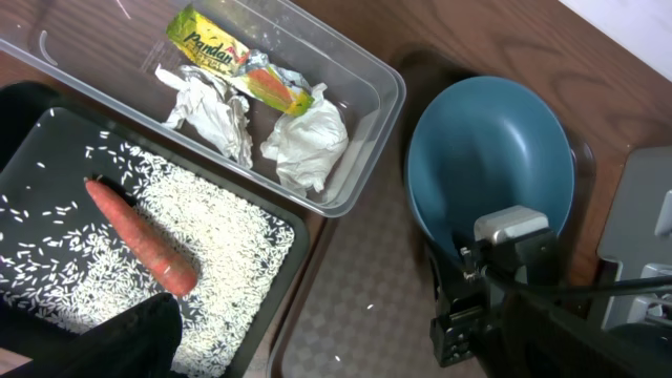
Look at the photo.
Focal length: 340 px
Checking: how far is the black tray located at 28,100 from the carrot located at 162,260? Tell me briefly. About 6.6 inches, straight-line.
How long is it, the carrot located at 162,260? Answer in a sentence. That's around 5.0 inches.
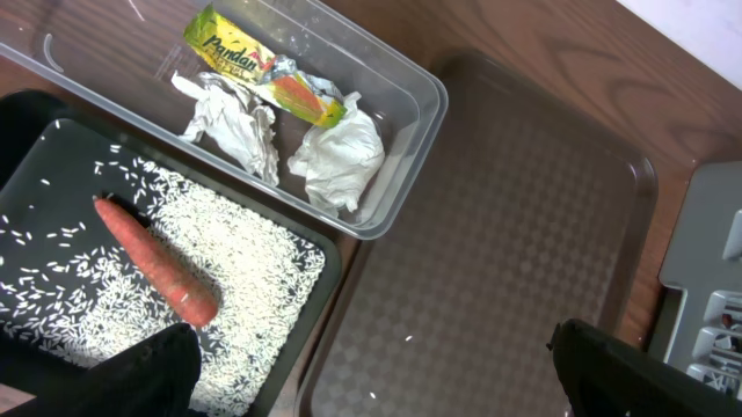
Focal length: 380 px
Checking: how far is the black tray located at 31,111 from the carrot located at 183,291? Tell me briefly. About 6.8 inches, straight-line.
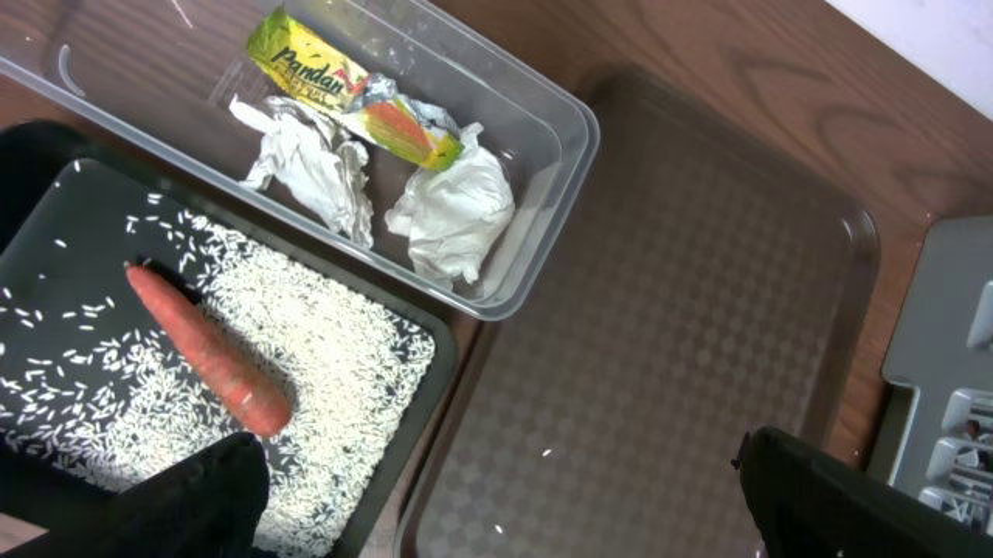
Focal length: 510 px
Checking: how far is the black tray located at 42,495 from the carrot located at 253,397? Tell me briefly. About 4.8 inches, straight-line.
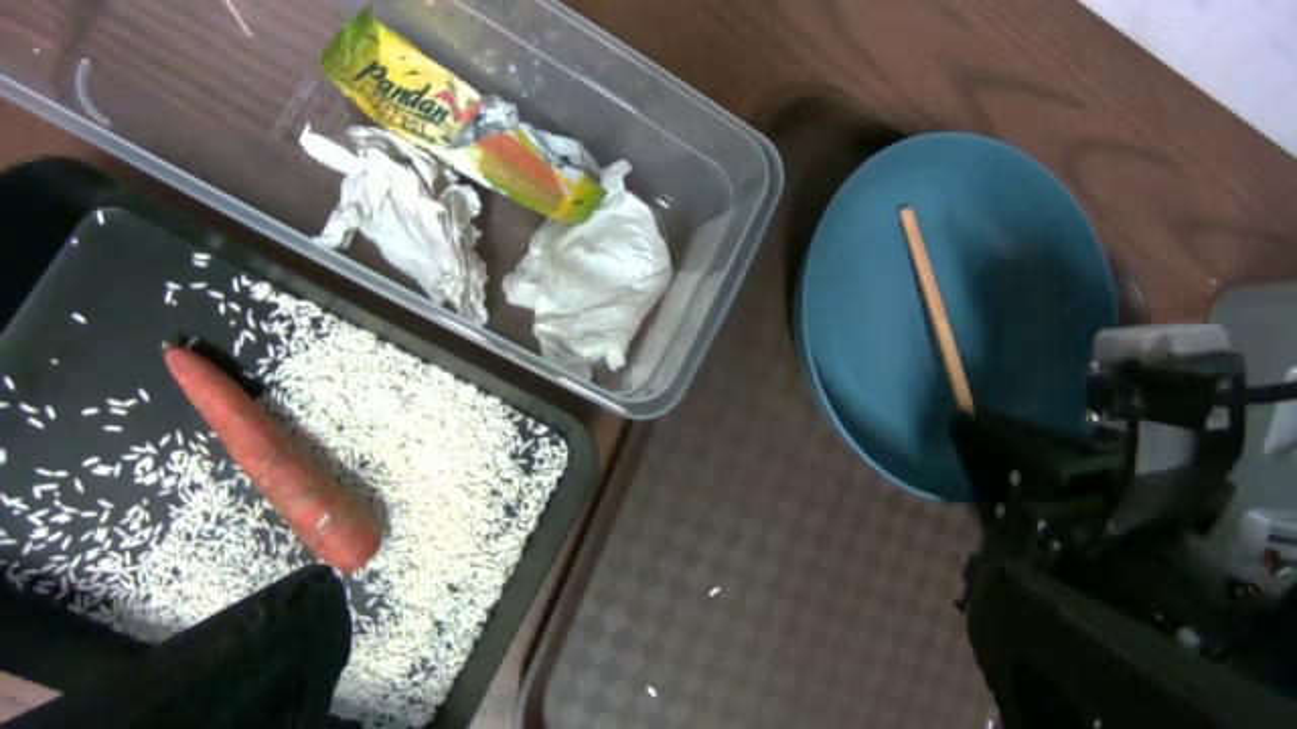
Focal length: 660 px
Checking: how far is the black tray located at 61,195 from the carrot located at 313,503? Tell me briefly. About 6.6 inches, straight-line.
